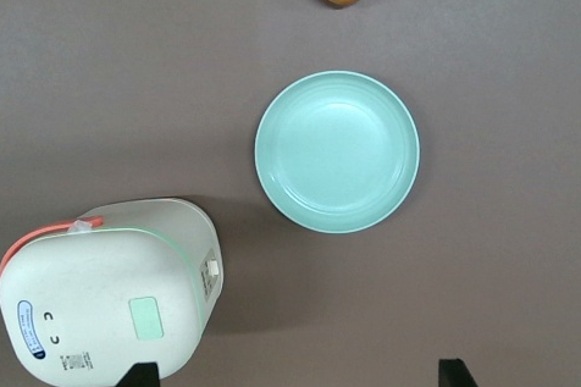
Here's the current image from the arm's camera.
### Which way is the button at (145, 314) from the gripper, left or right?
Left.

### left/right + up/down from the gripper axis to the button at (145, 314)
Left: 172 mm, down: 99 mm.

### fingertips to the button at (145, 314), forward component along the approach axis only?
Around 282 mm.

